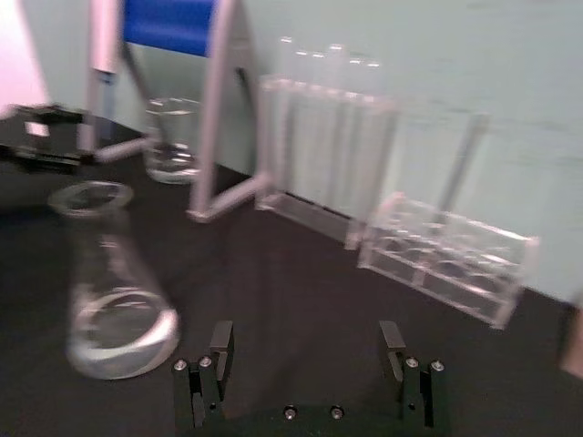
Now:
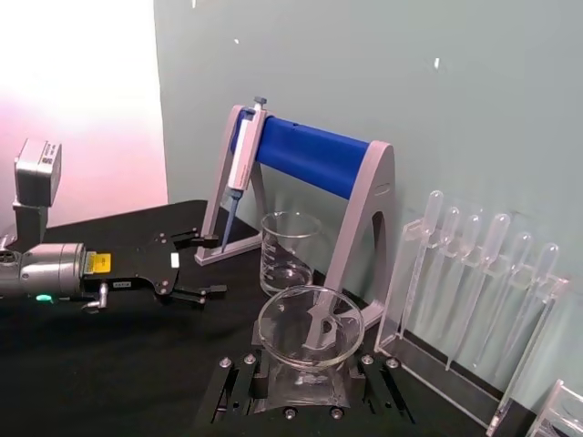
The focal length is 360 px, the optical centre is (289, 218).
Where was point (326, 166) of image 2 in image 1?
[186, 27]
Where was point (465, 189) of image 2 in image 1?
[315, 41]
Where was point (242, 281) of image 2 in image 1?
[132, 172]
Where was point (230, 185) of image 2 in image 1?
[97, 66]
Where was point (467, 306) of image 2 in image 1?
[330, 152]
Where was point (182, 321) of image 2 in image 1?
hidden
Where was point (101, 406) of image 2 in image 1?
out of view
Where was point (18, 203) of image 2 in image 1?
out of view
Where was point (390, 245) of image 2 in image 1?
[260, 107]
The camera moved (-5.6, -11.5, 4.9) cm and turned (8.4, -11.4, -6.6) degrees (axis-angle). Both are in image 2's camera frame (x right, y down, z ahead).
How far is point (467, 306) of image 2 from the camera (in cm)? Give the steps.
Same point in image 1: (330, 152)
Lens distortion: small
Without the rotation = (330, 152) rotated by (-8.4, 11.4, 6.6) degrees = (409, 213)
Disparity in y = 213 − 306 = -93 px
Pixels from centre = 213 − 218 = -5 px
Depth = (focal length × move down − pixels from centre × move ahead) / disparity = (360 × (-11.5) − (-5) × 4.9) / (-93) = (-4140 − (-24.5)) / (-93) = -4115.5 / (-93) = 44.3 cm
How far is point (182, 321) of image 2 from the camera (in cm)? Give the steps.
Same point in image 1: hidden, so can't triangulate
Depth by eye ≈ 49.6 cm
